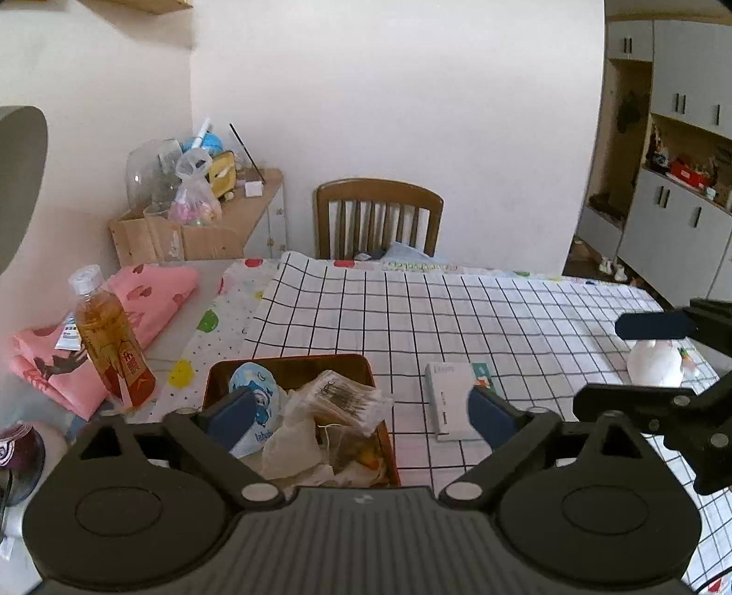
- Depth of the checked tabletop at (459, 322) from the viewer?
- 55.8 centimeters.
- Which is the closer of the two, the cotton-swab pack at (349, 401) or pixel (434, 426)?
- The cotton-swab pack at (349, 401).
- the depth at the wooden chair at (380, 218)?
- 128.0 centimeters.
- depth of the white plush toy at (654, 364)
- 38.4 centimeters.
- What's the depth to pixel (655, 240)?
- 189.0 centimeters.
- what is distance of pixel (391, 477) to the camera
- 28.8 centimeters.
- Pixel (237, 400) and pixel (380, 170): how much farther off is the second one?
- 112.0 centimeters.
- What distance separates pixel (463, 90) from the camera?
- 107.3 centimeters.
